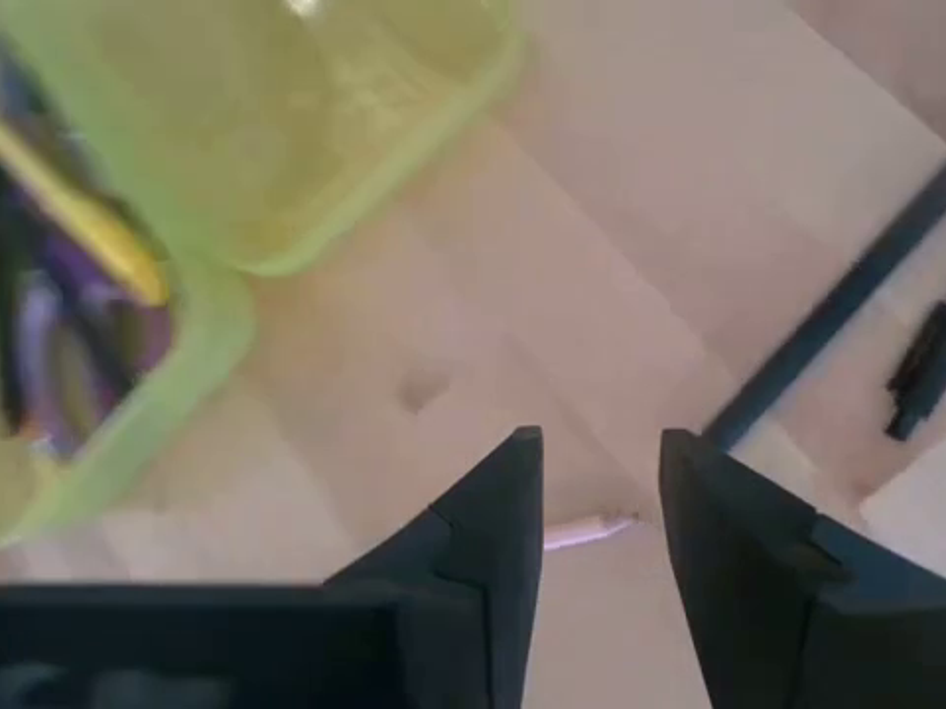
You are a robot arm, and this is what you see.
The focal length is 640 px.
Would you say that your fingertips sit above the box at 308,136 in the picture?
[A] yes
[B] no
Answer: B
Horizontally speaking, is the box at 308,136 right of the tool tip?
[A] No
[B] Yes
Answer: A
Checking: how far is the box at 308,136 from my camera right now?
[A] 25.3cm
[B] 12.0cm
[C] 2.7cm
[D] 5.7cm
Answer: A
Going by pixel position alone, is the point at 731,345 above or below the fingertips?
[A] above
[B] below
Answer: A
